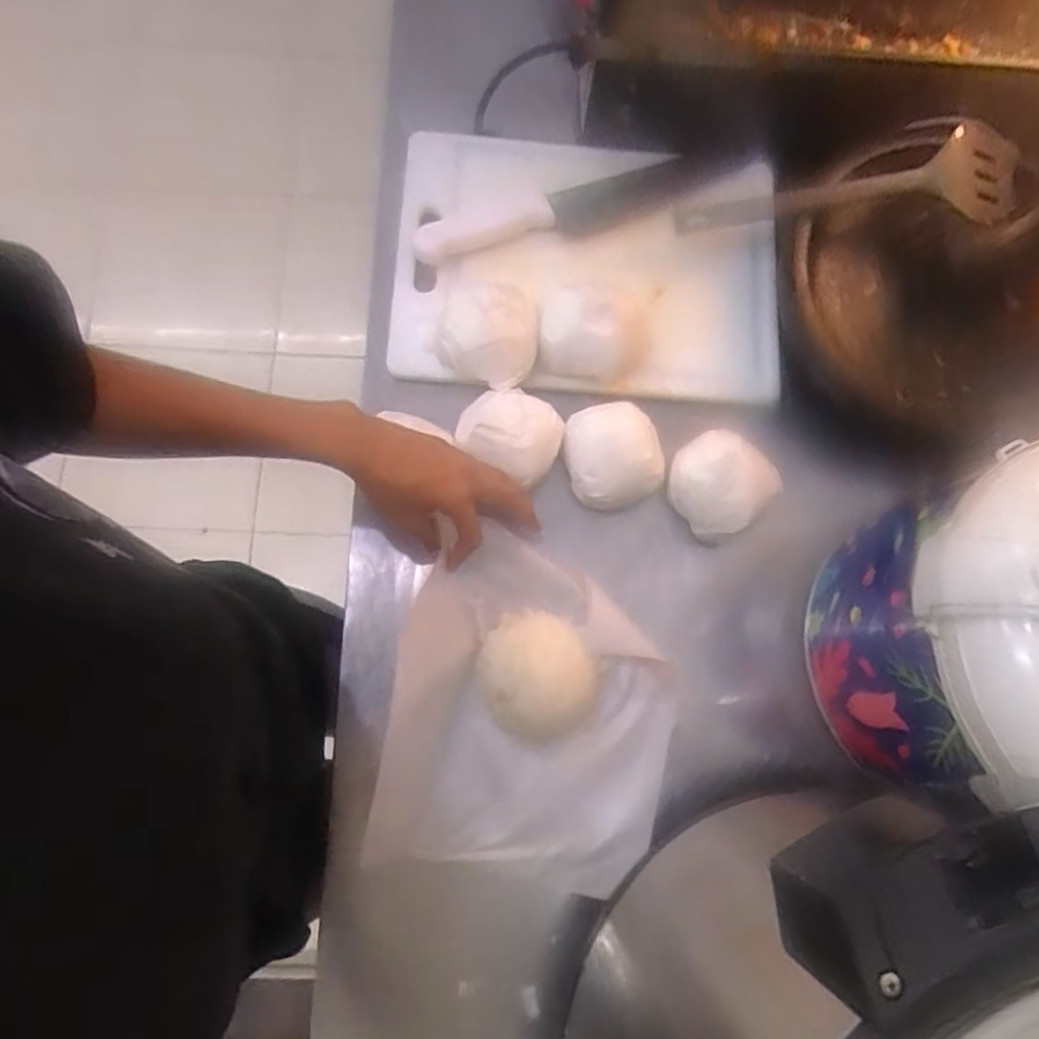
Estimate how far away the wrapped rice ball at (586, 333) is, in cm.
59.6
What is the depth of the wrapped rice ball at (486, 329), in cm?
59.0
